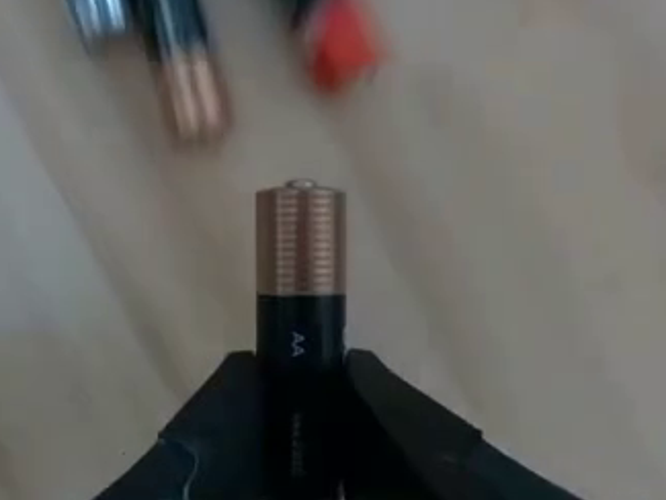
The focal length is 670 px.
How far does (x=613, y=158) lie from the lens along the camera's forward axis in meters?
0.161

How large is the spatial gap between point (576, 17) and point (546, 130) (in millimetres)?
27

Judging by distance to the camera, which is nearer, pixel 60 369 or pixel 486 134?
pixel 60 369

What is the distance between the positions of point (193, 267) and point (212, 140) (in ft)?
0.090

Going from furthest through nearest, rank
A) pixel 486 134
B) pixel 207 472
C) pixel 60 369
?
pixel 486 134, pixel 60 369, pixel 207 472

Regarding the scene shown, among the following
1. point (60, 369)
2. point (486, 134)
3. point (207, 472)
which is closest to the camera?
point (207, 472)

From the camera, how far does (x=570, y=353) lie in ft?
0.515

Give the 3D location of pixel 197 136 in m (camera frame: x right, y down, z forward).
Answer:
(-0.029, -0.024, 0.140)

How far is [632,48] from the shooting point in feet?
0.535

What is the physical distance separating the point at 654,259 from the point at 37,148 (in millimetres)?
139

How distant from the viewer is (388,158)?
0.150m

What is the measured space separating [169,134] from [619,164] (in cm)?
10.1

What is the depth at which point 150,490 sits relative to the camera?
6.0cm

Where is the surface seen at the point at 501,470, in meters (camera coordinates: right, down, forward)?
(0.017, 0.022, 0.070)

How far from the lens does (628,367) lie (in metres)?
0.160

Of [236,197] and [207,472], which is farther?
[236,197]

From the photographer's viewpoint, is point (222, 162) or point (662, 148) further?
point (662, 148)

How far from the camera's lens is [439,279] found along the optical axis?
0.151 meters

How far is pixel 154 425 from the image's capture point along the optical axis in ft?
0.449

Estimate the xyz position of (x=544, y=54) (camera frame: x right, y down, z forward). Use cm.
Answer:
(4.6, -4.4, 15.8)

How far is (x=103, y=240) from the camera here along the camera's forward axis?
136 mm

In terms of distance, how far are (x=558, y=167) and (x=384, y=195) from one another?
1.58 inches

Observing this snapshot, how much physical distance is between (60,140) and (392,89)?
2.87 inches
